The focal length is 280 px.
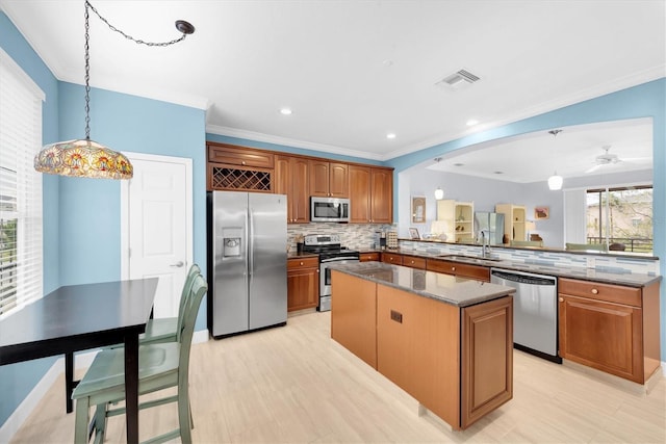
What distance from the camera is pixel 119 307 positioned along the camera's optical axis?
1.61 metres

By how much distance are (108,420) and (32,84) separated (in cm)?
246

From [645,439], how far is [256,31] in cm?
364

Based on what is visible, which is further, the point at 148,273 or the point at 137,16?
the point at 148,273

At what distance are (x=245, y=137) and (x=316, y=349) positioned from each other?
307 centimetres

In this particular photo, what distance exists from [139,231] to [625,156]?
8.03 m

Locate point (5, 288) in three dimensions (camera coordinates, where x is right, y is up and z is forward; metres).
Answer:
(-2.13, -0.43, 1.82)

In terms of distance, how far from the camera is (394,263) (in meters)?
4.59

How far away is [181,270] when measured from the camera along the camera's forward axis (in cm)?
297

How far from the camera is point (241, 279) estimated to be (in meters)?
3.35

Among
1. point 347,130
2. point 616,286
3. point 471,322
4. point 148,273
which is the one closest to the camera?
point 471,322

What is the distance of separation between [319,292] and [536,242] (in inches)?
133

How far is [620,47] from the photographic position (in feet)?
6.84

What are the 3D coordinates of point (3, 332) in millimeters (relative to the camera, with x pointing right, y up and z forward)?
(-1423, -477, 1207)

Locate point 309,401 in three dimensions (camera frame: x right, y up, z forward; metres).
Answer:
(-0.18, -1.36, 2.11)

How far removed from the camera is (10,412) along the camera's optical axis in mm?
1747

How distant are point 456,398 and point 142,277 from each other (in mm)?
2902

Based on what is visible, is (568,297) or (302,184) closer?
(568,297)

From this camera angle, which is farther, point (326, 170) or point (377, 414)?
point (326, 170)

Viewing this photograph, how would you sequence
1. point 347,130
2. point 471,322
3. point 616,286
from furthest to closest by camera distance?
1. point 347,130
2. point 616,286
3. point 471,322

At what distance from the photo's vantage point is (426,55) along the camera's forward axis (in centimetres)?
222

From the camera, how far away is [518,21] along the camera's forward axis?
71.7 inches

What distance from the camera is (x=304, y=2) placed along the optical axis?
5.54 ft
